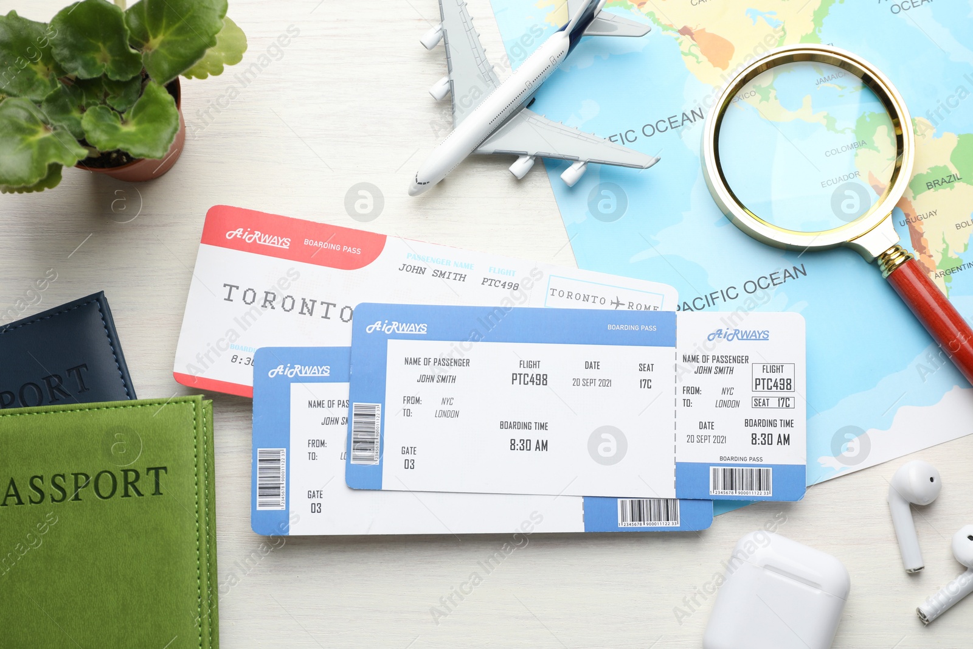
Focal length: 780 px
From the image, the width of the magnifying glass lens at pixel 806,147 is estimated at 63 mm.
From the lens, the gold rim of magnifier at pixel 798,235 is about 274 mm away.
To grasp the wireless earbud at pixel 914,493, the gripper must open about 16 mm.
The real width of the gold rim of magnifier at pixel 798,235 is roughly 73 mm.
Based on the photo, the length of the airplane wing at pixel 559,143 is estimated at 61 mm.
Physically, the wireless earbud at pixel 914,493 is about 39 mm in length.
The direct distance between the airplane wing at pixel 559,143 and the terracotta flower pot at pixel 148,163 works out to 146 mm.
